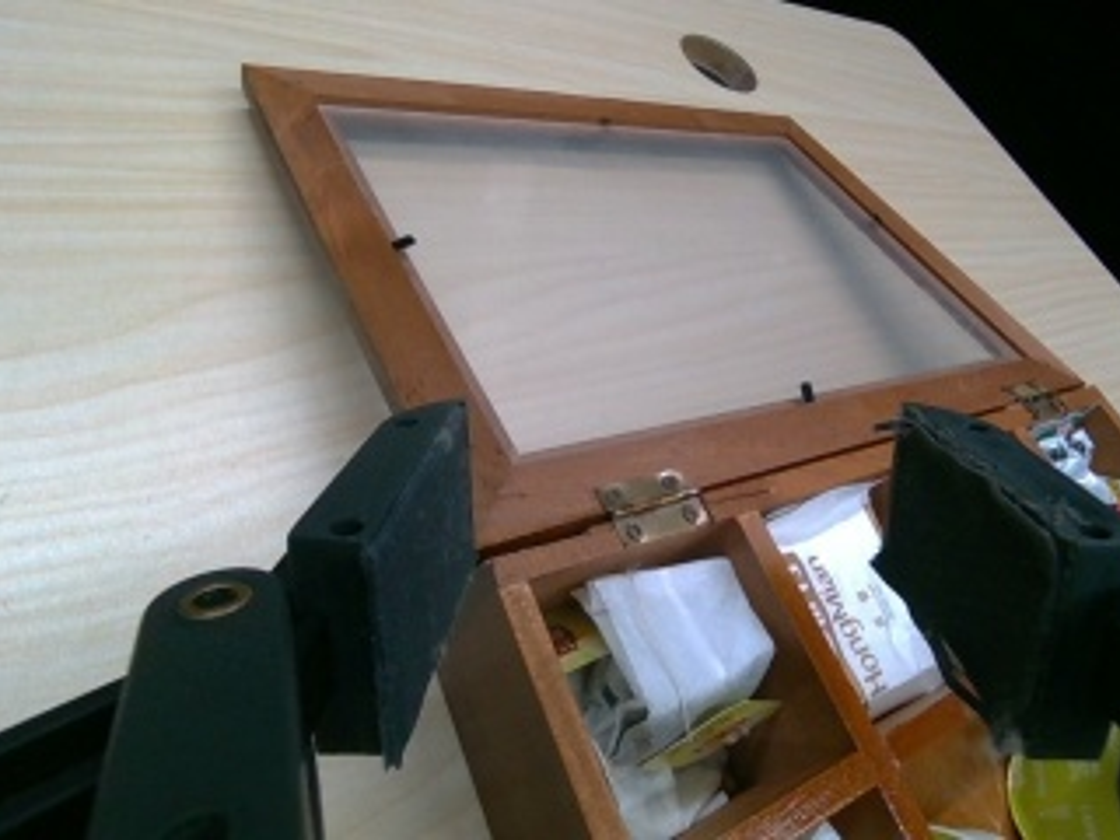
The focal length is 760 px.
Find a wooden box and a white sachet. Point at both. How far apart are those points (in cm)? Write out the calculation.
Wooden box: at (628, 271), depth: about 29.0 cm
White sachet: at (684, 631), depth: about 16.3 cm
Offset in the image plane: about 10.3 cm
Depth offset = 29.0 - 16.3 = 12.7 cm
Straight-line distance = sqrt(offset in the image plane^2 + depth offset^2) = sqrt(10.3^2 + 12.7^2) = 16.4 cm
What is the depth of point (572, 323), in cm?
26.2
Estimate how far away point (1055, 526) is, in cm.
7.0
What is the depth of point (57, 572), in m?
0.158
